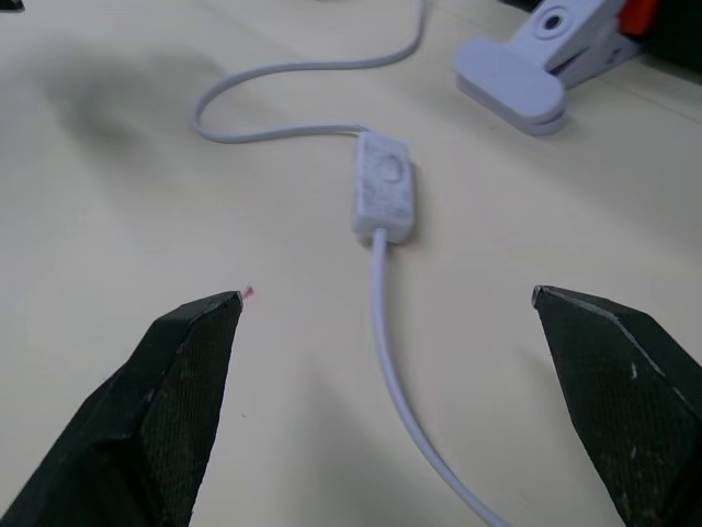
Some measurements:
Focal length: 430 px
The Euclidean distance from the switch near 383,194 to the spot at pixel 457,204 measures 41 millimetres.
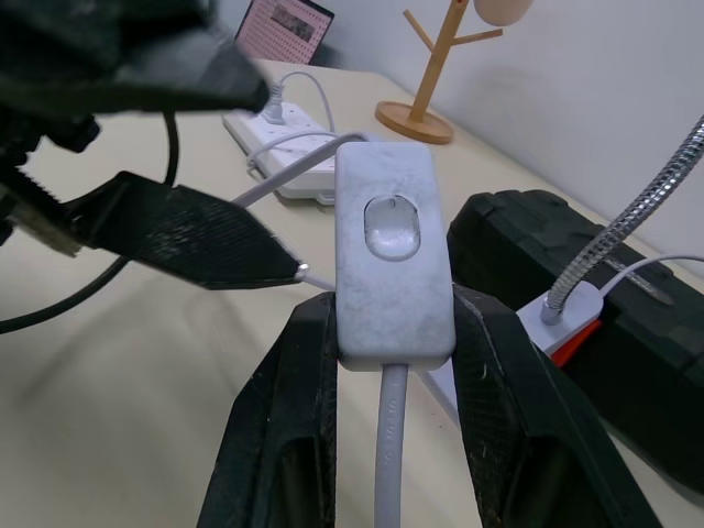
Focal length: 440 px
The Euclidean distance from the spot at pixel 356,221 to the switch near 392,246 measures 10 millimetres.
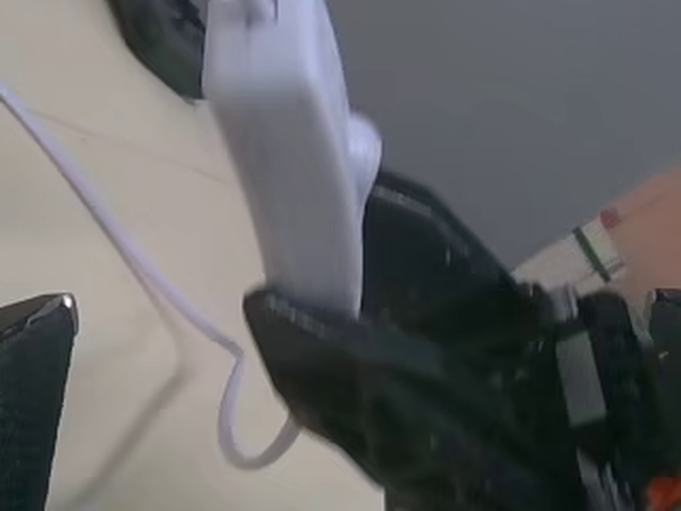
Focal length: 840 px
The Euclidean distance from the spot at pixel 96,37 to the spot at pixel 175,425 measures 291 millimetres.
